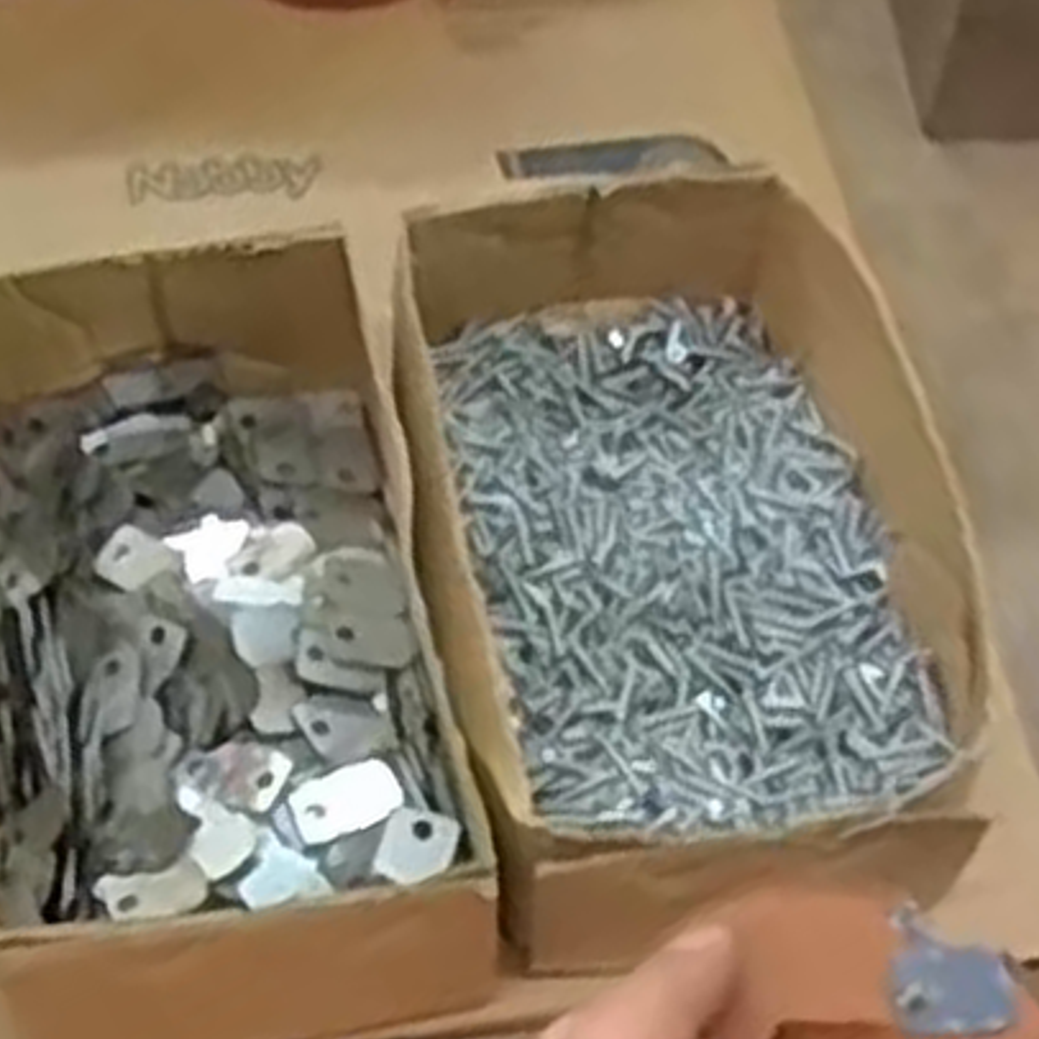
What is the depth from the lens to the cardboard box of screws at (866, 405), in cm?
42.7
